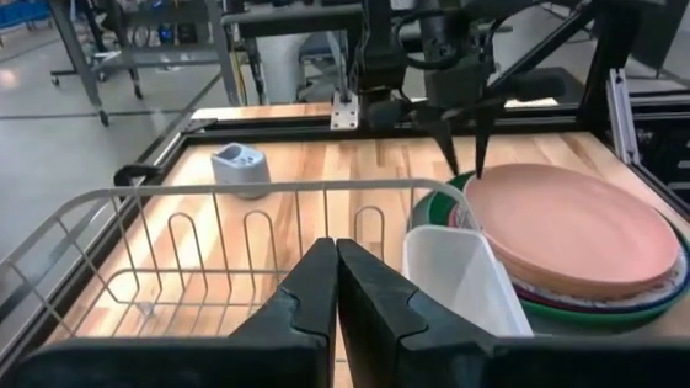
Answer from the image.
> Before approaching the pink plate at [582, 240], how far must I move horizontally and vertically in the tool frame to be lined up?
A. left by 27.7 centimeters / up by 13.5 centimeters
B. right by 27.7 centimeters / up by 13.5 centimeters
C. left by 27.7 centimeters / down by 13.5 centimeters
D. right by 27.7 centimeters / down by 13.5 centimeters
D
